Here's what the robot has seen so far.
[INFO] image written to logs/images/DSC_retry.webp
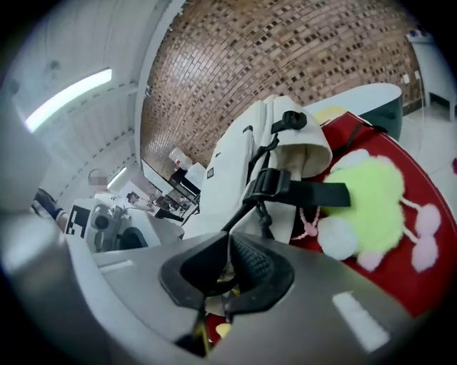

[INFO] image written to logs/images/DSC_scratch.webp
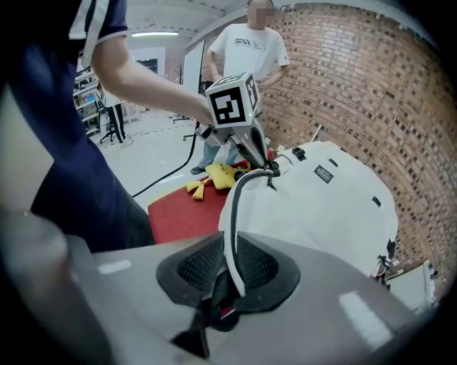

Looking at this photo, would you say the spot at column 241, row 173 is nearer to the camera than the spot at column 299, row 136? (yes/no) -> Yes
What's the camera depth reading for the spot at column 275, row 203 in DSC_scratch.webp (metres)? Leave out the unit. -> 0.184
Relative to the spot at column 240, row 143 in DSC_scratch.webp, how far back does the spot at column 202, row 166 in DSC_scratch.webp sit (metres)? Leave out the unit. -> 1.133
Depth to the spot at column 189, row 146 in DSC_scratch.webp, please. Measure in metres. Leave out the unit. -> 1.776
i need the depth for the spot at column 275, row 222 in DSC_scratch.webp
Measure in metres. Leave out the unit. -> 0.160
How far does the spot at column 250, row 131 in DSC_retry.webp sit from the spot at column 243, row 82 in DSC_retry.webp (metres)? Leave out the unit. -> 1.128
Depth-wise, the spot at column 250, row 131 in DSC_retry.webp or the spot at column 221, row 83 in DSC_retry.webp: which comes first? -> spot at column 250, row 131 in DSC_retry.webp
